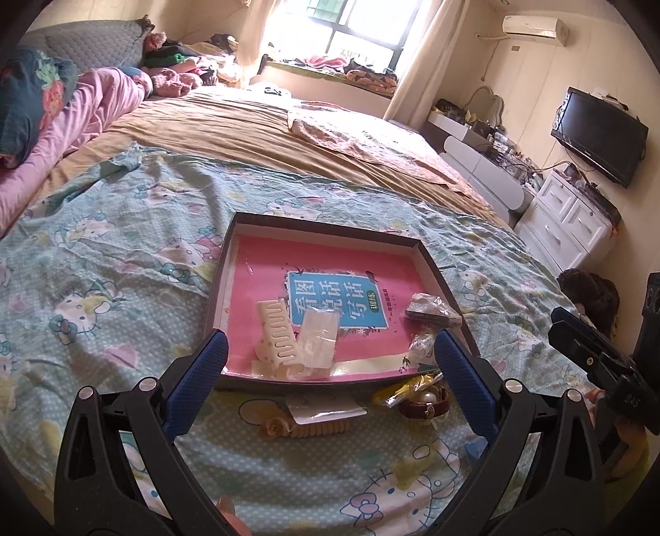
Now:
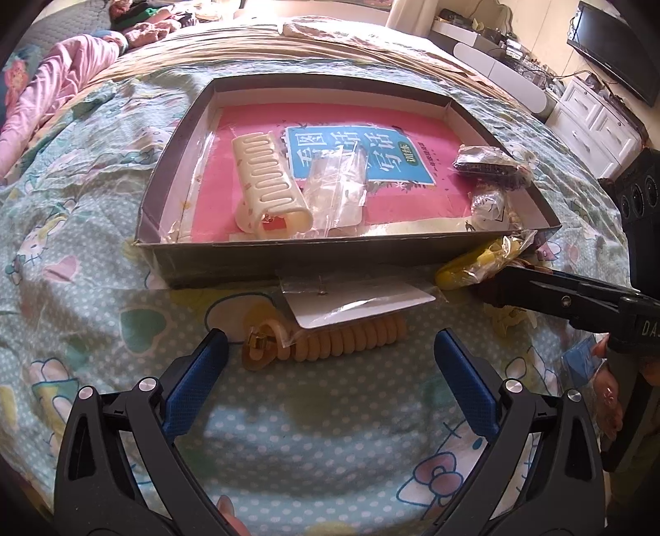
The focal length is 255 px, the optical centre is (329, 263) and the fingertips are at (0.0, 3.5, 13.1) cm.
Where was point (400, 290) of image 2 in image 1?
[349, 406]
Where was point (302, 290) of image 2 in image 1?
[297, 406]
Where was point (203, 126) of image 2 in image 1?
[227, 260]
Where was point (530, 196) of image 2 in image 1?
[462, 332]
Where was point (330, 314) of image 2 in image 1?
[311, 417]
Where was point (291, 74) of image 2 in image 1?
[295, 219]
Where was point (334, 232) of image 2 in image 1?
[315, 371]
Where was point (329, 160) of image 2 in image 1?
[316, 314]
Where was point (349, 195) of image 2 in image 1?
[326, 349]
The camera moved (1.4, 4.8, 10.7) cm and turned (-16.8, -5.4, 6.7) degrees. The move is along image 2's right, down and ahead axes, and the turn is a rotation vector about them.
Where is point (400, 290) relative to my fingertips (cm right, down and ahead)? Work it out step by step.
In image 1: (349, 406)
Lens distortion: too large to triangulate
Depth ≈ 11.7 cm
Right of the camera ≈ 3.4 cm
Down from the camera ≈ 1.3 cm
From the fingertips = (right, down, depth) − fingertips = (3.4, 1.3, 11.7) − (0.0, 3.5, 13.1) = (3.4, -2.2, -1.4) cm
Between the fingers? no
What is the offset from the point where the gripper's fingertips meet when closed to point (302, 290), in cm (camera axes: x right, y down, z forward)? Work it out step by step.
In image 1: (297, 406)
Lens distortion: too large to triangulate
Depth ≈ 11.8 cm
Right of the camera = (x − centre x) × depth ÷ focal length = (302 − 329) × 11.8 ÷ 255 = -1.2 cm
Down from the camera = (y − centre y) × depth ÷ focal length = (290 − 263) × 11.8 ÷ 255 = 1.2 cm
From the fingertips = (right, down, depth) − fingertips = (-1.2, 1.2, 11.8) − (0.0, 3.5, 13.1) = (-1.2, -2.3, -1.3) cm
Between the fingers? no
